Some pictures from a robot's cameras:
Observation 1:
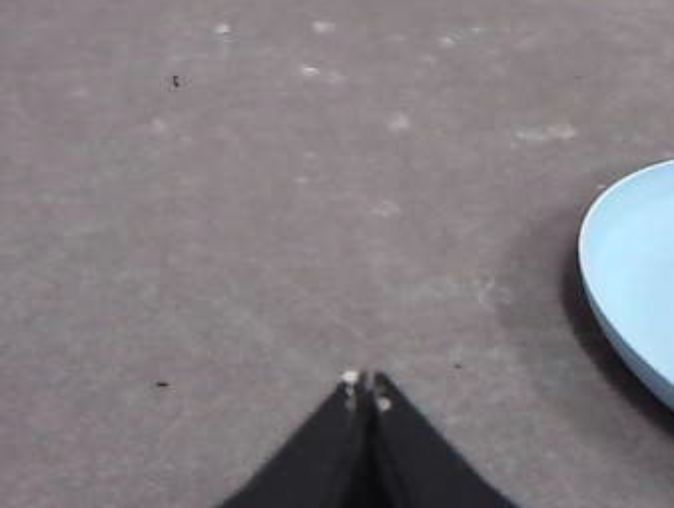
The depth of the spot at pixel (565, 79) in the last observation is 53.2 centimetres.
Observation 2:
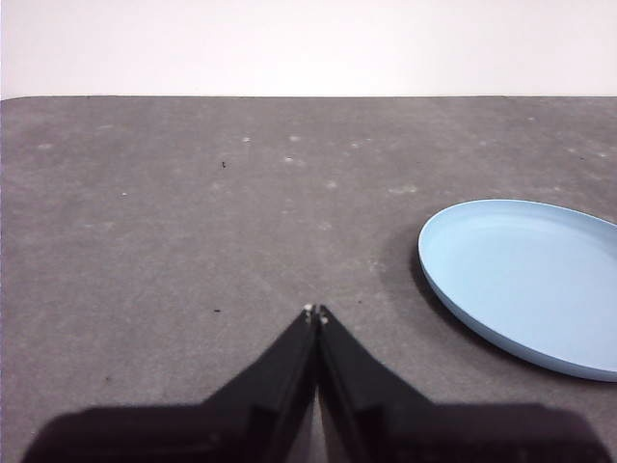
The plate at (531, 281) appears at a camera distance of 33.9 centimetres.
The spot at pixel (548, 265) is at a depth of 35.7 centimetres.
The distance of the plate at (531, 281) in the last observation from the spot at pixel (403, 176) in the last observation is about 20.8 centimetres.
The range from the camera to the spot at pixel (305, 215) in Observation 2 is 41.7 centimetres.
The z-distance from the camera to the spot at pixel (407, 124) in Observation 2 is 66.1 centimetres.
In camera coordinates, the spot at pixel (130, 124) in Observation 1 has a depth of 46.1 centimetres.
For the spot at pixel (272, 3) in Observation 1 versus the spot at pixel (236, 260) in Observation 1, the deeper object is the spot at pixel (272, 3) in Observation 1.
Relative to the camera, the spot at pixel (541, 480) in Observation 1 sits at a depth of 27.5 centimetres.
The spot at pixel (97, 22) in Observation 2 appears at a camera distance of 66.1 centimetres.
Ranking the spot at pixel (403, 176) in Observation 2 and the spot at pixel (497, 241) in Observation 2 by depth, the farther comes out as the spot at pixel (403, 176) in Observation 2.
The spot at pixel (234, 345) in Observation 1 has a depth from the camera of 32.1 centimetres.
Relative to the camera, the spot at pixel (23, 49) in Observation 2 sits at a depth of 66.3 centimetres.
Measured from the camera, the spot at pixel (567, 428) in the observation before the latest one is 29.2 centimetres away.
